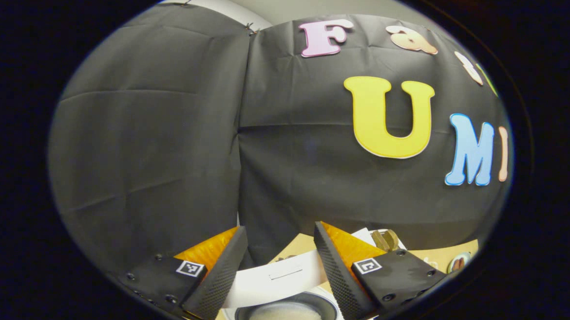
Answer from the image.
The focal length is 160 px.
**depth from camera for the surface at [251, 239]
I need it in inches.**
34.1

**Distance from the surface at [275, 166] to the surface at [367, 143] (inches)?**
15.8

**Which is the far one, the surface at [367, 143] or the surface at [263, 184]?**
surface at [263, 184]

**How far into the scene is the surface at [309, 200], counting from the camera (inches)?**
24.6

**Guess how far the surface at [163, 71] is from the lens. I need it in inches.**
14.4

